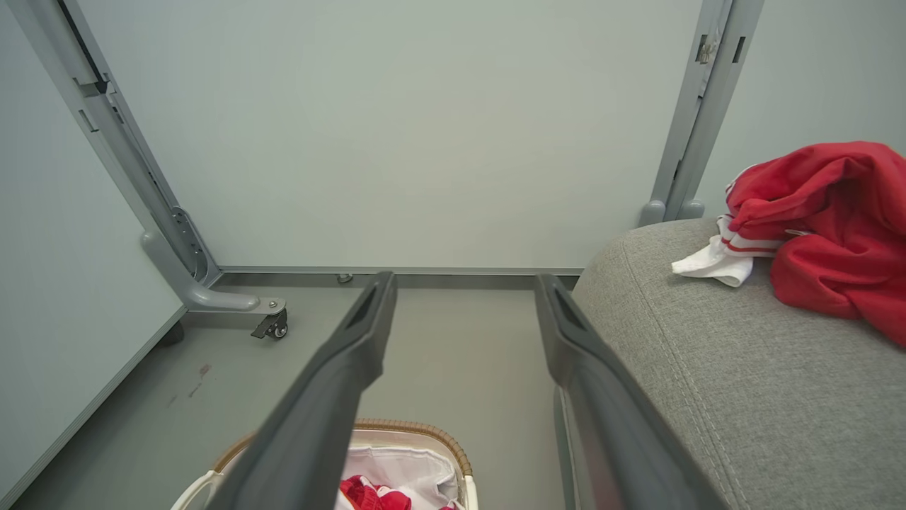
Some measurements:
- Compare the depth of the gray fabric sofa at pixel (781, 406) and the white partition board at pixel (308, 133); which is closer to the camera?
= gray fabric sofa
